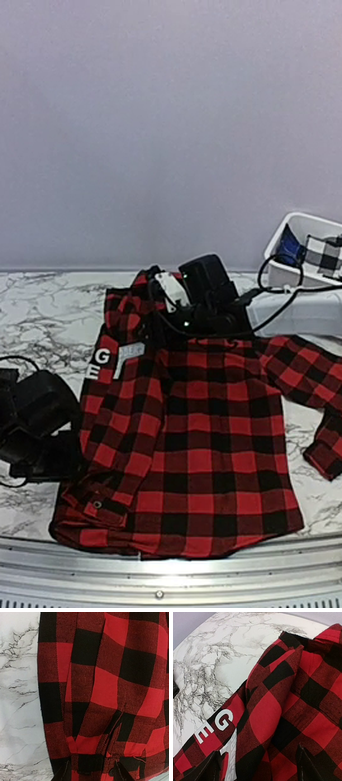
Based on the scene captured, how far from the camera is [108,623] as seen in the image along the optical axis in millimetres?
127

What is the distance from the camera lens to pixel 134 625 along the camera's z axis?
126 millimetres

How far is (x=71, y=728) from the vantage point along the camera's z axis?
0.420 feet

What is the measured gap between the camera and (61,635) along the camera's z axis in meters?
0.118

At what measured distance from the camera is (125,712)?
0.141 metres

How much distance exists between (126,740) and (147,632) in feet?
0.421

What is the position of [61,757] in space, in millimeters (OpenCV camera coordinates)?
(-25, 63, 123)

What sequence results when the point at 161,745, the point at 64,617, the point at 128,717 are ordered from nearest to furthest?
1. the point at 64,617
2. the point at 128,717
3. the point at 161,745

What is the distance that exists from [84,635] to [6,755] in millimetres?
157

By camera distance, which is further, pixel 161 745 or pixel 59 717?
pixel 161 745

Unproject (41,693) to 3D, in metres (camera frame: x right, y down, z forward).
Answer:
(-0.041, -0.003, 0.120)

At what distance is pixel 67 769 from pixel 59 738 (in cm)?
4.6

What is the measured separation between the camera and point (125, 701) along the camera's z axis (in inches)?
5.51

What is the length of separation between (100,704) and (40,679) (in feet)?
0.212

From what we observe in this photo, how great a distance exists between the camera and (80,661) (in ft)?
0.415

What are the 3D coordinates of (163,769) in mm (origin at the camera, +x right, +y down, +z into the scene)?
(133, 124, 166)

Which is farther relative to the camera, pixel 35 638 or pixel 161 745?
pixel 161 745

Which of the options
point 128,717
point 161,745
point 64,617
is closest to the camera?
point 64,617

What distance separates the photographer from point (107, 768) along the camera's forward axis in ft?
0.432

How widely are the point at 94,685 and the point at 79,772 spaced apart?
0.319ft

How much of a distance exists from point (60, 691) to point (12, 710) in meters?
0.055

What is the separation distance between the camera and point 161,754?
162 mm

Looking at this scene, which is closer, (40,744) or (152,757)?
(40,744)
